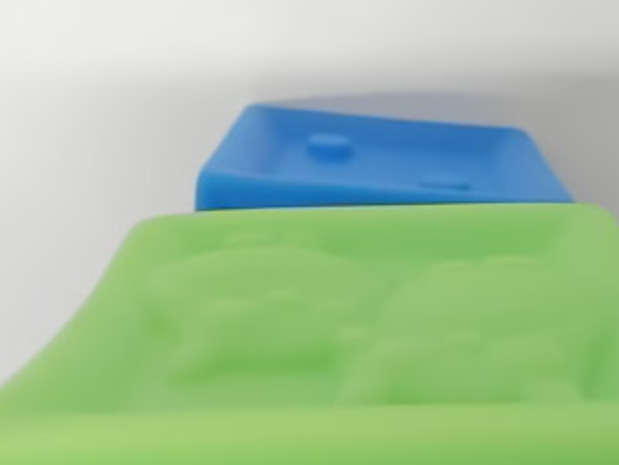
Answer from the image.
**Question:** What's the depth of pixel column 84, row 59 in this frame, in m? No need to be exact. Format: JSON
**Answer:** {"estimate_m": 0.19}

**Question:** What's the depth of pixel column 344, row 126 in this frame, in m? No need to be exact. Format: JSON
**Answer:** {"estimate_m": 0.18}

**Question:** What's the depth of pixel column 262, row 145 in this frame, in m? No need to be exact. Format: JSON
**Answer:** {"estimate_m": 0.16}

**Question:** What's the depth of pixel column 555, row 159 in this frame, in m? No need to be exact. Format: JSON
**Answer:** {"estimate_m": 0.19}

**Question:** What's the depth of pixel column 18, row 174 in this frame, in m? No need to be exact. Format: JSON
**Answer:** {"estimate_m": 0.20}

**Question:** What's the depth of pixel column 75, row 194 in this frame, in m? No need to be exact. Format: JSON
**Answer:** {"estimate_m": 0.20}

